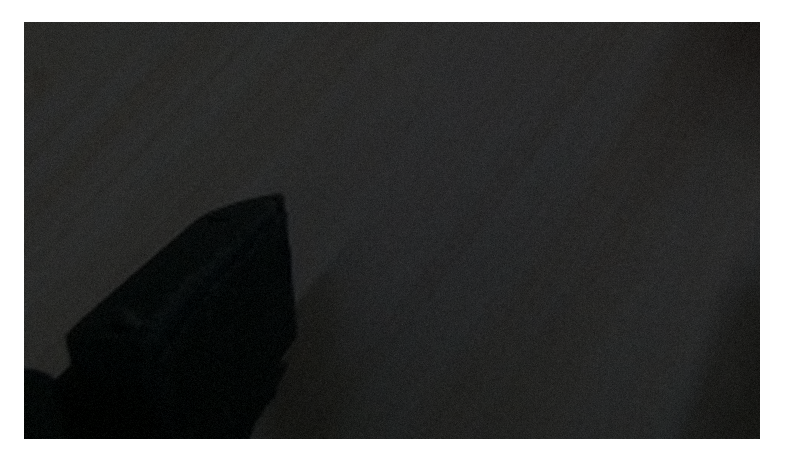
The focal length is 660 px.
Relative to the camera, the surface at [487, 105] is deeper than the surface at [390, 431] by 21 millimeters.
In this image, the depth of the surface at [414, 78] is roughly 127 millimeters.
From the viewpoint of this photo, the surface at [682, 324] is 101 millimeters away.
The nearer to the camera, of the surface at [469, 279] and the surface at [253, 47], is the surface at [469, 279].
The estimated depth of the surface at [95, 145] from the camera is 130 millimeters.
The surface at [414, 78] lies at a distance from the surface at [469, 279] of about 42 millimeters.
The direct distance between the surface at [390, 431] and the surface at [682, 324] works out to 48 millimeters.
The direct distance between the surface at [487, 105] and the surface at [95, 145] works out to 72 millimeters.
